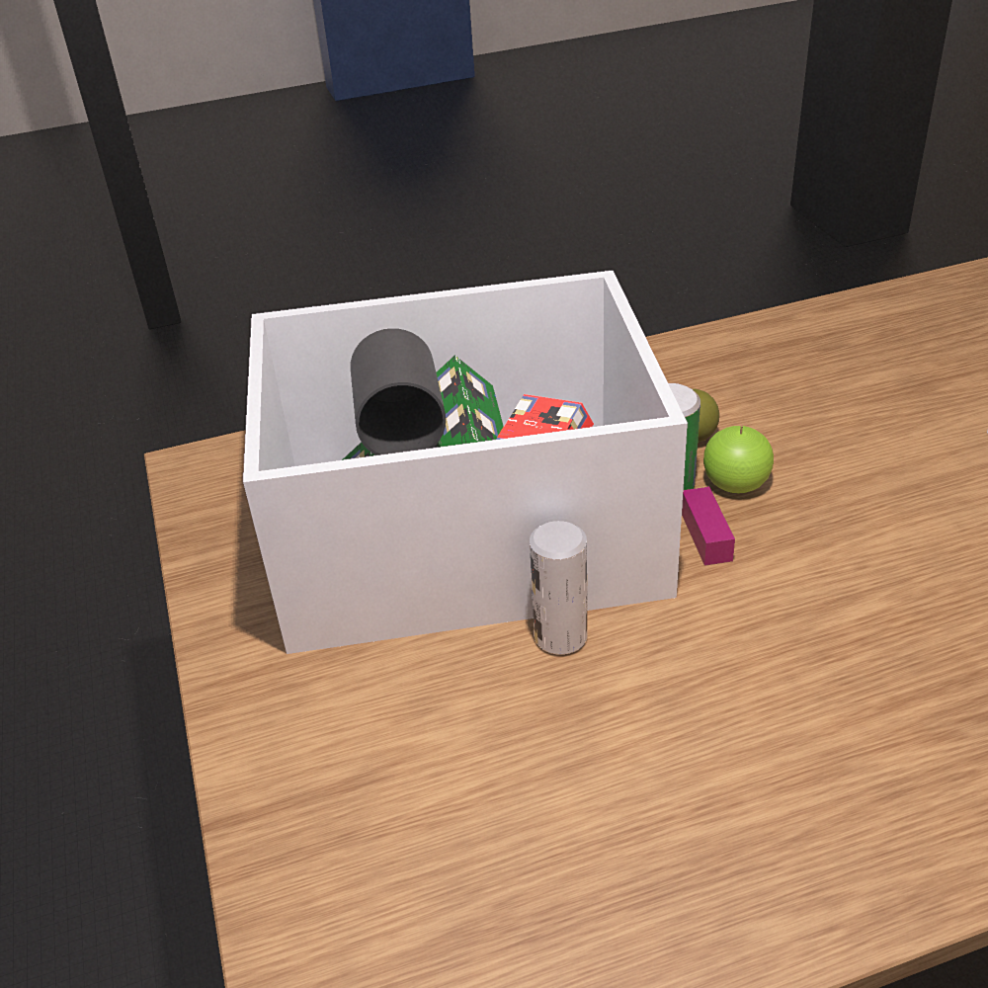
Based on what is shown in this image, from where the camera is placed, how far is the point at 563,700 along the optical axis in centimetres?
105.3

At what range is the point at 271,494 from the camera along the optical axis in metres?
0.995

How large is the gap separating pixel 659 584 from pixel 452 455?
27.7 centimetres

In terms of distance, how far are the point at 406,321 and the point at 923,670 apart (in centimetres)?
64.1

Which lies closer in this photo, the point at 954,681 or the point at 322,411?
the point at 954,681

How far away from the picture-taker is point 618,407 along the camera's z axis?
4.096 feet

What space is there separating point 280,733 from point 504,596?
0.253m

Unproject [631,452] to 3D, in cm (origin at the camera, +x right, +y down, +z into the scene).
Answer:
(12.6, -3.8, 102.4)

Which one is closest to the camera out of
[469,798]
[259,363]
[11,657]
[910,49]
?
[469,798]

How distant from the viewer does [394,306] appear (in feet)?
4.001

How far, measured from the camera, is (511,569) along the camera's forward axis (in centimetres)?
109.3

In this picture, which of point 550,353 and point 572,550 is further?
point 550,353

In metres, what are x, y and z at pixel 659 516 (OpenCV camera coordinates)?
(0.160, 0.021, 1.078)

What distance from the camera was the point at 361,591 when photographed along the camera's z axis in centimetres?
108.2

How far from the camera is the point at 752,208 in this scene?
10.561ft

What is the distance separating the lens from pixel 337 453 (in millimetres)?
1330

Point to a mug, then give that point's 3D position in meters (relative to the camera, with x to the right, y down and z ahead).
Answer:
(397, 405), at (-0.099, -0.091, 1.153)

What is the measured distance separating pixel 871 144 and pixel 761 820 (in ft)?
7.674
